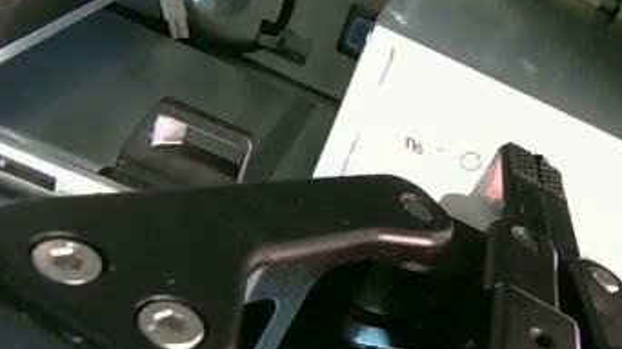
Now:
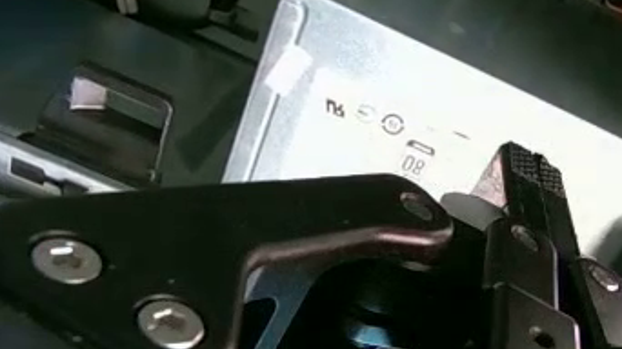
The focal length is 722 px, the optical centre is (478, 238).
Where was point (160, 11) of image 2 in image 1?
[210, 36]
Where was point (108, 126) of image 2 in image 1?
[187, 161]
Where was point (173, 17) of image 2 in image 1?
[223, 41]
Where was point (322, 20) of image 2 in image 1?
[407, 62]
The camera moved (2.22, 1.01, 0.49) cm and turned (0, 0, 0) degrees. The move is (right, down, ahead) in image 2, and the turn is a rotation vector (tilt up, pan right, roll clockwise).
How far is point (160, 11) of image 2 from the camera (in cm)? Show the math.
Same point in image 1: (210, 36)
Lens distortion: small
Without the rotation = (210, 36) rotated by (0, 0, 0) degrees = (210, 36)
Shift in x = 210 - 160 = 50 px
Pixels from centre = 210 - 478 = -268 px
Depth = (focal length * move right - pixels from centre * move ahead) / shift = (722 * 2.22 - (-268) * 0.49) / 50 = (1602.84 - (-131.32)) / 50 = 1734.16 / 50 = 34.7 cm
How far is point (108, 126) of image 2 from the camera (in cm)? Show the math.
Same point in image 1: (187, 161)
Lens distortion: small
Without the rotation = (187, 161) rotated by (0, 0, 0) degrees = (187, 161)
Shift in x = 187 - 108 = 79 px
Pixels from centre = 187 - 478 = -291 px
Depth = (focal length * move right - pixels from centre * move ahead) / shift = (722 * 2.22 - (-291) * 0.49) / 79 = (1602.84 - (-142.59)) / 79 = 1745.43 / 79 = 22.1 cm
